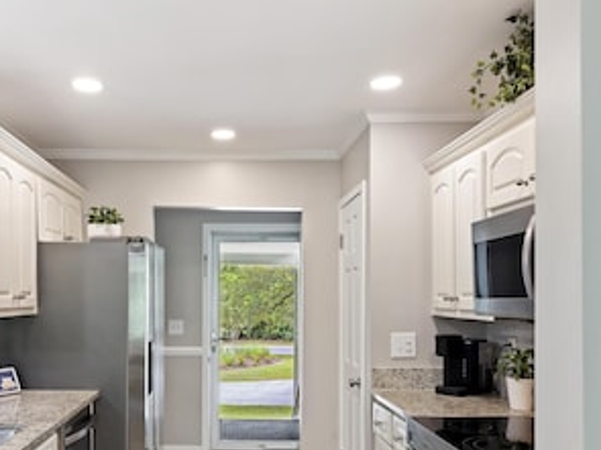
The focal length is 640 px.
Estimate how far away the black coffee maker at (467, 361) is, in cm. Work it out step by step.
Edges: (462, 335), (462, 395)
Physical span ≈ 30.7 cm
Span in pixels = 395 - 335 = 60 px
Depth = focal length · physical span / span in pixels = 640 · 30.7 / 60 = 327.5 cm
